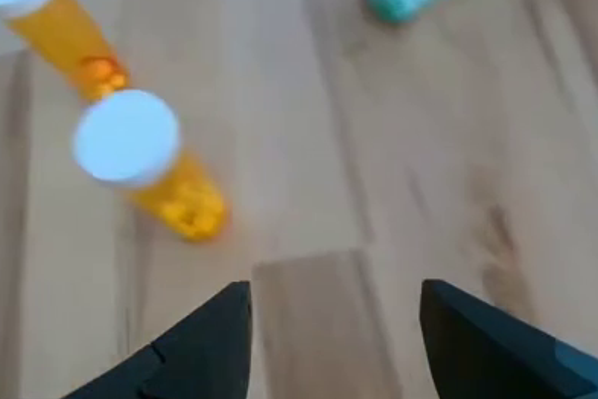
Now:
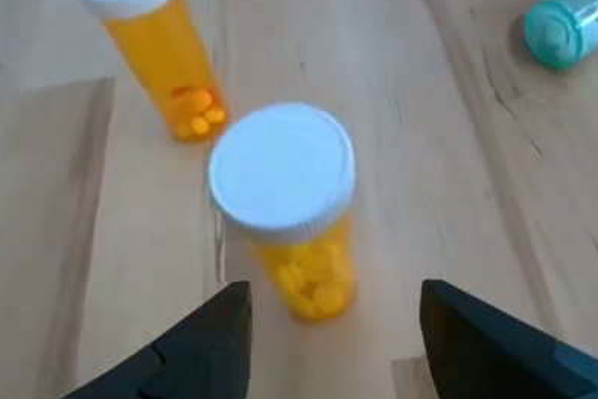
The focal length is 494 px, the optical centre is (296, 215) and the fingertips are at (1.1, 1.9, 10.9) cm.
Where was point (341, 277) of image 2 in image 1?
[207, 206]
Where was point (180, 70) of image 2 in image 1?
[78, 48]
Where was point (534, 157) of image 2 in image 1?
[369, 101]
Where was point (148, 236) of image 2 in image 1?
[71, 185]
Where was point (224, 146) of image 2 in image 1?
[89, 122]
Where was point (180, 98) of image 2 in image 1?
[84, 68]
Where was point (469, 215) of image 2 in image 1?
[316, 154]
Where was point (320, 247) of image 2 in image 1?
[176, 187]
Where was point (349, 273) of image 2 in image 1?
[217, 204]
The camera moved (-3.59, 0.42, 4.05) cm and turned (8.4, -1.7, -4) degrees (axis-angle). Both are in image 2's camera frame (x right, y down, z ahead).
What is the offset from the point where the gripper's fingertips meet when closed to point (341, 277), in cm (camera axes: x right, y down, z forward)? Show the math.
In image 1: (207, 206)
Lens distortion: small
Without the rotation = (207, 206) rotated by (-8.4, 1.7, 4) degrees = (220, 273)
Parallax in x = 220 - 341 = -121 px
Pixels from centre = 220 - 296 = -76 px
Depth = (focal length * move right - pixels from centre * move ahead) / parallax = (494 * (-3.59) - (-76) * 4.05) / (-121) = (-1773.46 - (-307.8)) / (-121) = -1465.66 / (-121) = 12.1 cm
Right of the camera = (x - centre x) * depth / focal length = (341 - 296) * 12.1 / 494 = 1.1 cm
Down from the camera = (y - centre y) * depth / focal length = (277 - 215) * 12.1 / 494 = 1.5 cm
Offset = (right, down, depth) - fingertips = (1.1, 1.5, 12.1) - (1.1, 1.9, 10.9) = (0.0, -0.4, 1.2) cm
Between the fingers? maybe
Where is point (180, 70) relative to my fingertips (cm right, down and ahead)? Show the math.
In image 1: (78, 48)
Lens distortion: small
Without the rotation = (78, 48) rotated by (-8.4, 1.7, 4) degrees = (112, 114)
Parallax in x = 112 - 180 = -68 px
Pixels from centre = 112 - 296 = -184 px
Depth = (focal length * move right - pixels from centre * move ahead) / parallax = (494 * (-3.59) - (-184) * 4.05) / (-68) = (-1773.46 - (-745.2)) / (-68) = -1028.26 / (-68) = 15.1 cm
Right of the camera = (x - centre x) * depth / focal length = (180 - 296) * 15.1 / 494 = -3.5 cm
Down from the camera = (y - centre y) * depth / focal length = (70 - 215) * 15.1 / 494 = -4.4 cm
Offset = (right, down, depth) - fingertips = (-3.5, -4.4, 15.1) - (1.1, 1.9, 10.9) = (-4.6, -6.3, 4.2) cm
Between the fingers? no
